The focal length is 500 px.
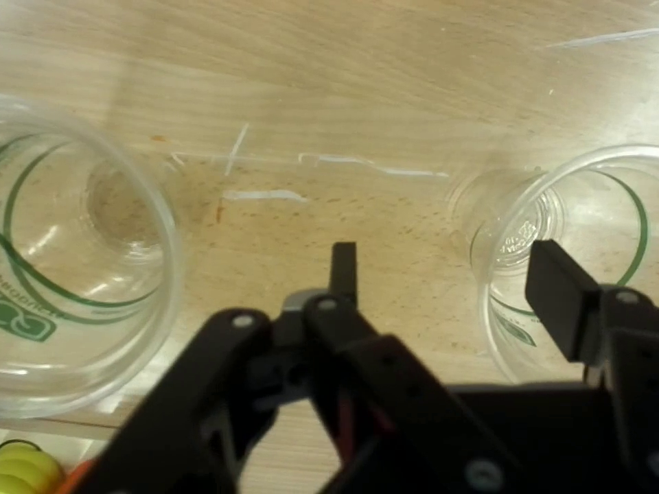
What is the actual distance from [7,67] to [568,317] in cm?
26.6

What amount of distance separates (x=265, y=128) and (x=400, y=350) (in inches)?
7.18

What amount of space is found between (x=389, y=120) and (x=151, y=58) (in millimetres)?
117

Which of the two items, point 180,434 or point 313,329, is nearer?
point 180,434

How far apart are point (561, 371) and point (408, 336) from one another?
0.095 metres

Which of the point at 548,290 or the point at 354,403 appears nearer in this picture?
the point at 354,403

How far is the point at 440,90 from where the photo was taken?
24.8 centimetres

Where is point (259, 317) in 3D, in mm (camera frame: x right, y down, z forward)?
(-16, 16, 116)

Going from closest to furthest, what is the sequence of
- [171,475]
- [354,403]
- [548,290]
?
1. [171,475]
2. [354,403]
3. [548,290]

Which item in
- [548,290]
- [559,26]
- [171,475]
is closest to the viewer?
[171,475]

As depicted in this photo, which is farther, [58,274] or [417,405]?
[58,274]

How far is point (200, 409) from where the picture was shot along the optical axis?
88mm

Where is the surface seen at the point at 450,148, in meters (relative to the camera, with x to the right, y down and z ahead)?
(0.062, -0.051, 0.254)

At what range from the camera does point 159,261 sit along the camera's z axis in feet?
0.859

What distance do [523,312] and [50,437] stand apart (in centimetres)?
25.9

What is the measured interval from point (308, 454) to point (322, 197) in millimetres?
148

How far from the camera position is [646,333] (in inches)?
3.82

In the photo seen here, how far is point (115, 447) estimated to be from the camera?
8.2cm

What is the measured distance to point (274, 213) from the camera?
0.264 metres

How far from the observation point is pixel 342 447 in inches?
4.18

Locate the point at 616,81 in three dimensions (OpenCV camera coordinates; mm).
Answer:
(145, -84, 244)

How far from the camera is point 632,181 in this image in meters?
0.255

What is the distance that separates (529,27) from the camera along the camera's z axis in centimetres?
24.0
